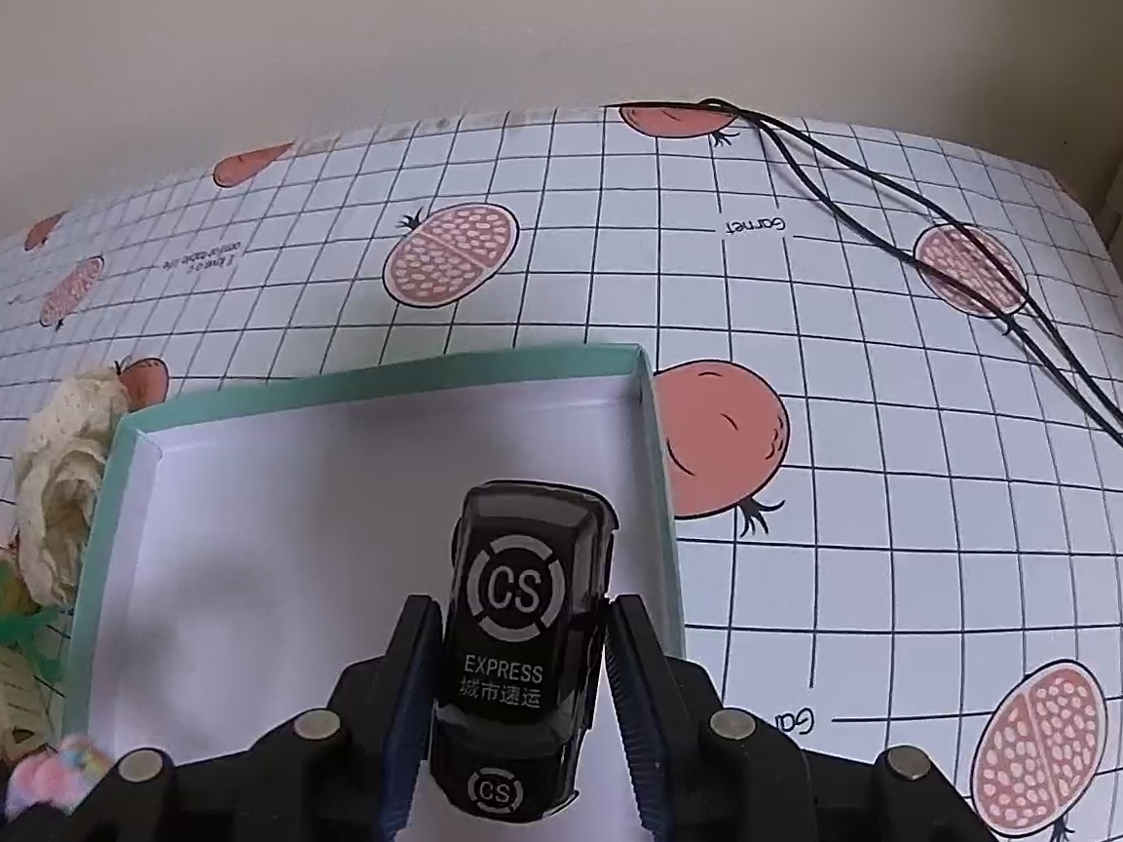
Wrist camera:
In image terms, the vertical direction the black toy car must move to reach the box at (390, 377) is up.
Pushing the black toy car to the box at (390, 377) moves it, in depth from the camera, farther
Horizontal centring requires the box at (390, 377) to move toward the right.
